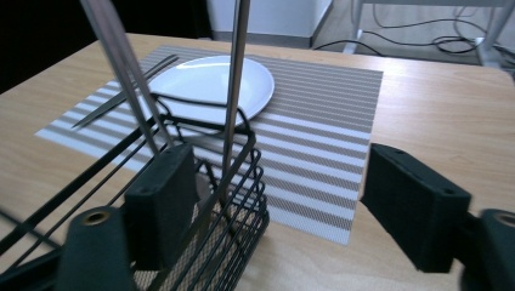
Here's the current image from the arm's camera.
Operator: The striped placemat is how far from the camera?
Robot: 33.3 centimetres
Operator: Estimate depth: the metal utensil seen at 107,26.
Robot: 15.3 centimetres
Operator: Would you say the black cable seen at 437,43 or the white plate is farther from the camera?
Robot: The black cable
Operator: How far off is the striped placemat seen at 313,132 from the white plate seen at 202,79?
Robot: 21.9 centimetres
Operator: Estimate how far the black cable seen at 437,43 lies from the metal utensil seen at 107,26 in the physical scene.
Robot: 211.2 centimetres
